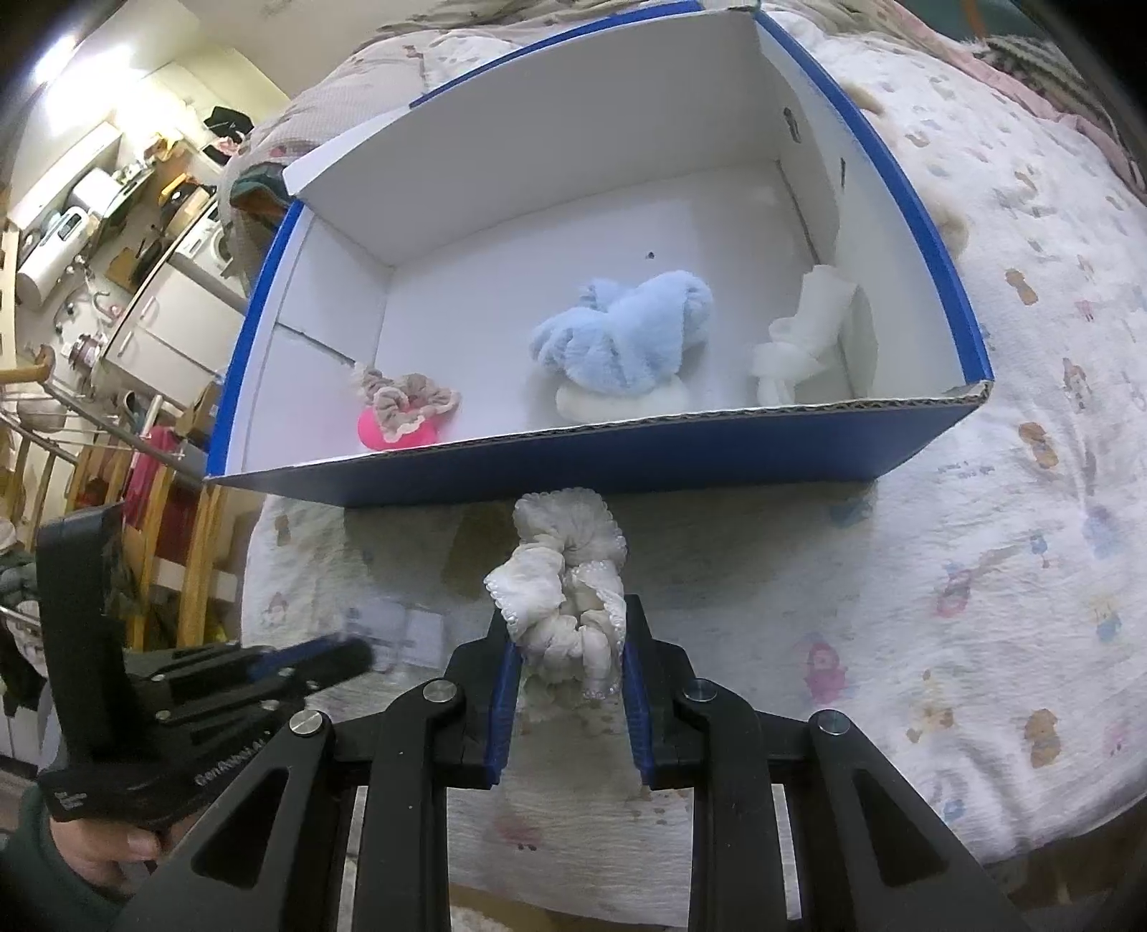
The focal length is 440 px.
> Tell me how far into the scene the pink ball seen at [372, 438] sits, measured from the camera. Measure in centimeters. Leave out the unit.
24.6
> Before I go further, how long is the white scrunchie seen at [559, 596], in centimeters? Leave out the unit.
5.4
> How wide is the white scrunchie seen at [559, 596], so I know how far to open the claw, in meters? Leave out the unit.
0.035
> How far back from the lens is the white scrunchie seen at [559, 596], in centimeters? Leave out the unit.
10.8
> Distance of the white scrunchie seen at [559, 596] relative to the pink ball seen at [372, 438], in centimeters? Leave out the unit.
19.0
